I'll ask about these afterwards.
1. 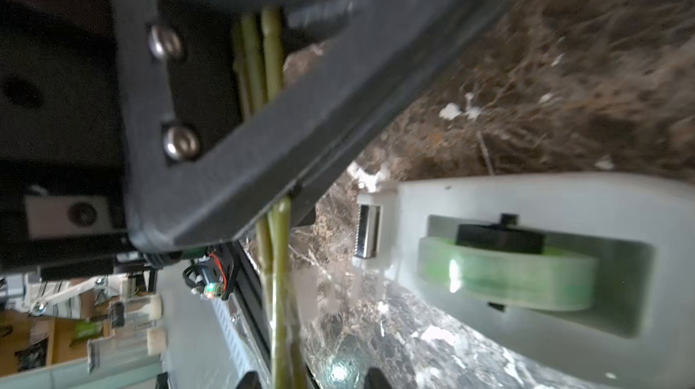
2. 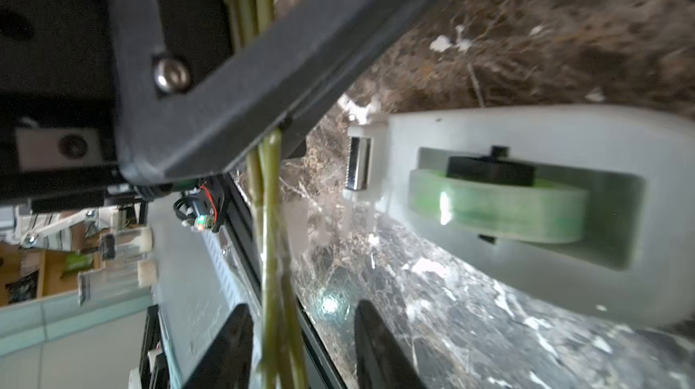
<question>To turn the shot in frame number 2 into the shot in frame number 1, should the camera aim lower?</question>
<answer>No.</answer>
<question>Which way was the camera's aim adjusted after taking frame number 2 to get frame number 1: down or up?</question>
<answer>Up.</answer>
